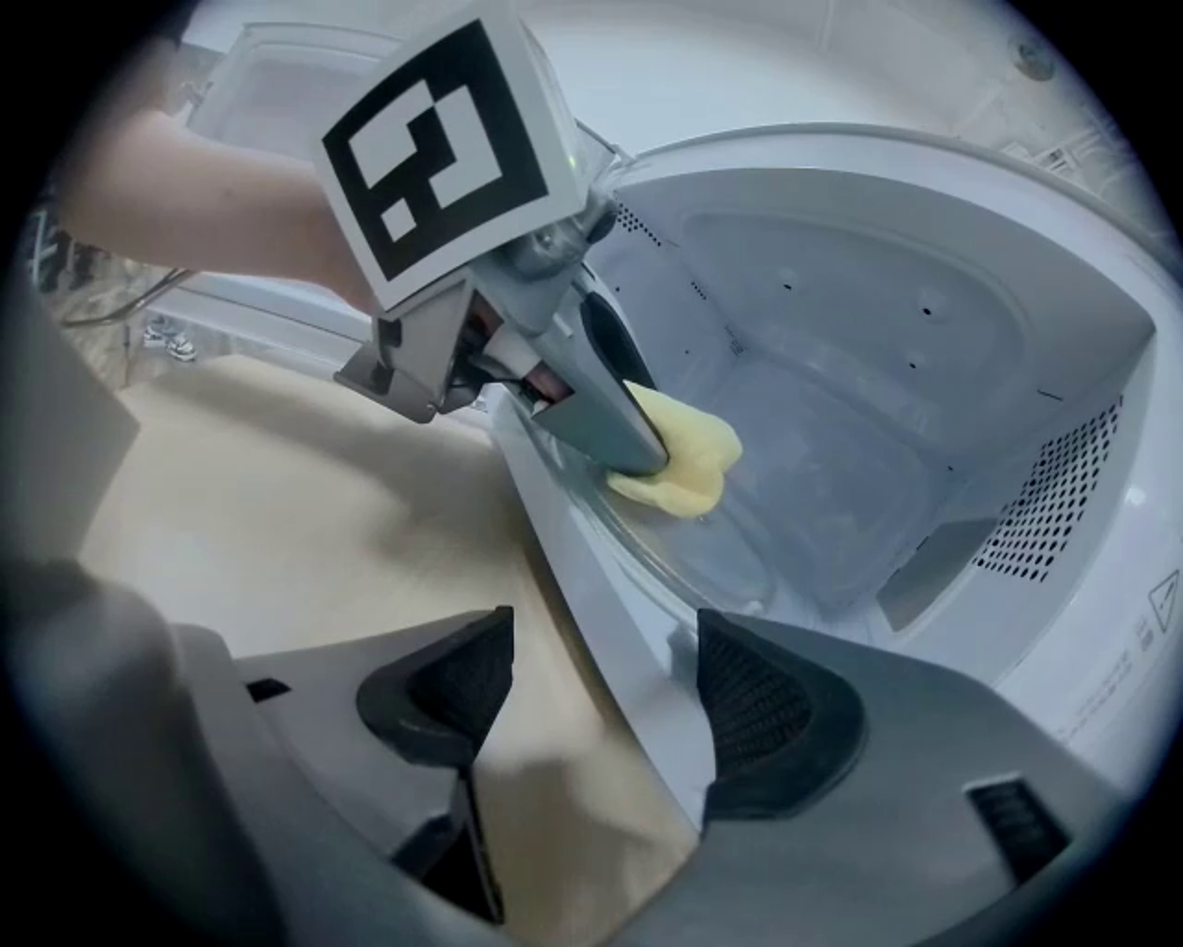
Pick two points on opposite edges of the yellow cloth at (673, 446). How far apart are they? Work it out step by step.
Actual span ≈ 6.0 cm
Edges: (651, 505), (690, 405)
Span in the image = √((690 - 651)² + (505 - 405)²) = 107 px
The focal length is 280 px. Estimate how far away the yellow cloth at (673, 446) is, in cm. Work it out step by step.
Distance = focal length · actual span / span in the image = 280 · 6.0 / 107 = 15.7 cm
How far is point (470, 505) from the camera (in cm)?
16.3
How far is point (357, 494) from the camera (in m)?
0.121
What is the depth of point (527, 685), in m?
0.095
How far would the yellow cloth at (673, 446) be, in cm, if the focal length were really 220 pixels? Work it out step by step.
Distance = focal length · actual span / span in the image = 220 · 6.0 / 107 = 12.3 cm
